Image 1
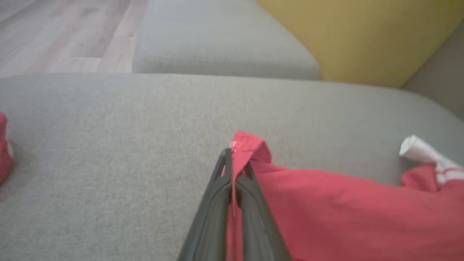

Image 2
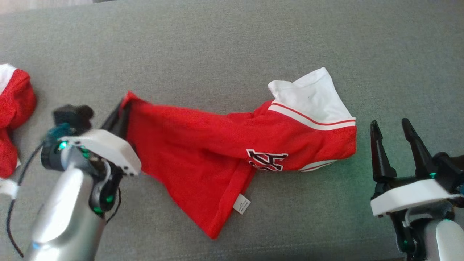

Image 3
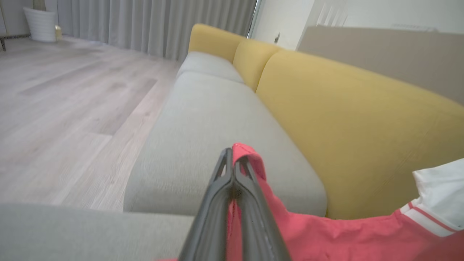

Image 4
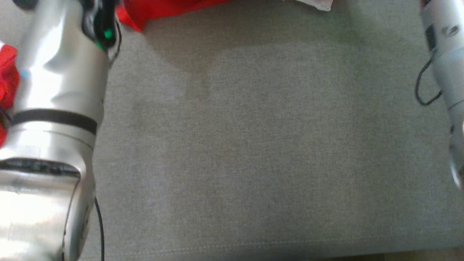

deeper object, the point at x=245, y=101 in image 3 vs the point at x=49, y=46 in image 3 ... The point at x=49, y=46 in image 3
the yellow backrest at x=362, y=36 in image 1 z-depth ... 48.2 centimetres
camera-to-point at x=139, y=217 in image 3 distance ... 30.0 centimetres
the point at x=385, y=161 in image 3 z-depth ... 44.2 centimetres
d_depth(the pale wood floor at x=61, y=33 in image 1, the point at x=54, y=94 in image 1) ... 81.6 centimetres
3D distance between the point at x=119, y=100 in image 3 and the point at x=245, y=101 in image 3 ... 102.1 centimetres
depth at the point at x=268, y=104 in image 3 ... 114.8 centimetres
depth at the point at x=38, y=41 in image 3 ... 209.3 centimetres
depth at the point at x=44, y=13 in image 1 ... 119.5 centimetres
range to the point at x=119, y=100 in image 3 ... 135.0 centimetres
